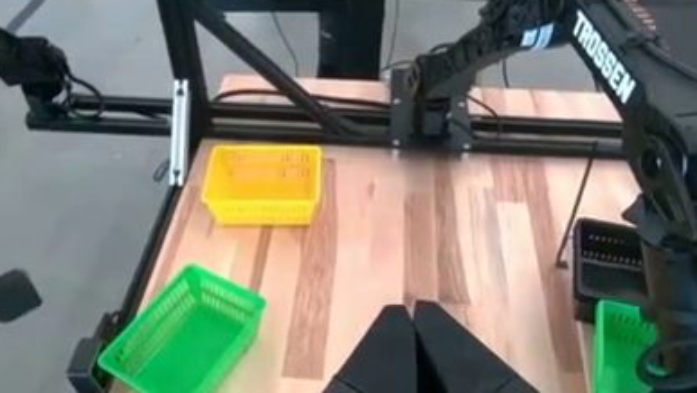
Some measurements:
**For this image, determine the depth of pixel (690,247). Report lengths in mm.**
It's about 385 millimetres away.

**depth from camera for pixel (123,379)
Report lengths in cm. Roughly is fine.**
Its depth is about 59 centimetres.

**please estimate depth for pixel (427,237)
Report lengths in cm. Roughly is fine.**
Approximately 80 centimetres.

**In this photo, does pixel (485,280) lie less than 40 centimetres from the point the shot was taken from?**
No.

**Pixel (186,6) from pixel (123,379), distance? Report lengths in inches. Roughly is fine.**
Looks like 19 inches.

